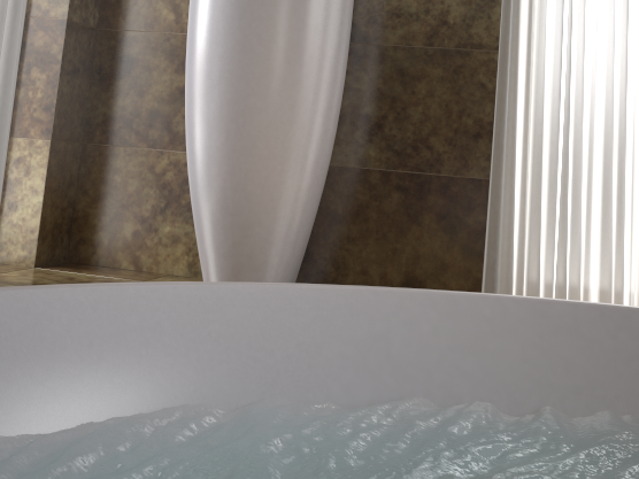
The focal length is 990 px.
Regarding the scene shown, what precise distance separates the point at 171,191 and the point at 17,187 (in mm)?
445

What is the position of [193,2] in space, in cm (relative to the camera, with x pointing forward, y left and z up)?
(261, 34, 62)

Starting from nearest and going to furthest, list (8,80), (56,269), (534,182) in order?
(8,80) → (534,182) → (56,269)

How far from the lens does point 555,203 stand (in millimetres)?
2738

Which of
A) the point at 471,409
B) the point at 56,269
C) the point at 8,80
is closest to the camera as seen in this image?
the point at 471,409

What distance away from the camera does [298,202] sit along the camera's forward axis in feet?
8.62

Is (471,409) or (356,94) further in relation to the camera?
(356,94)

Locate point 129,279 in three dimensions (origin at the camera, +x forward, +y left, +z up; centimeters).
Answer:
(287, 53, -11)

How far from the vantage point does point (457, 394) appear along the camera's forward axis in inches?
53.5

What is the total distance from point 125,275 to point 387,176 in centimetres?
80

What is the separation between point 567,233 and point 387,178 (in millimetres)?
507

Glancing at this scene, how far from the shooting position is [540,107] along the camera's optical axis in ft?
8.92

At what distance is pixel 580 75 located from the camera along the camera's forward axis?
270 centimetres

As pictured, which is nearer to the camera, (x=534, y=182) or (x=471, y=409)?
(x=471, y=409)

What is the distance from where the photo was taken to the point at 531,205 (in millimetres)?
2740

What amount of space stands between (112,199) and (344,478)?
2.20 meters

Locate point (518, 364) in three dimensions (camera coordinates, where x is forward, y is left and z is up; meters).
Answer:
(1.39, -0.26, -0.15)

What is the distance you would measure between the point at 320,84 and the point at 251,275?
0.51 meters

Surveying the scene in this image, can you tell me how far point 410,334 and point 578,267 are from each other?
4.80 feet

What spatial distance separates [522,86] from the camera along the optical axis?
2749mm

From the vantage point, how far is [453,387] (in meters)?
1.36

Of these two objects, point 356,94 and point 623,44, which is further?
point 356,94

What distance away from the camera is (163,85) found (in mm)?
3027
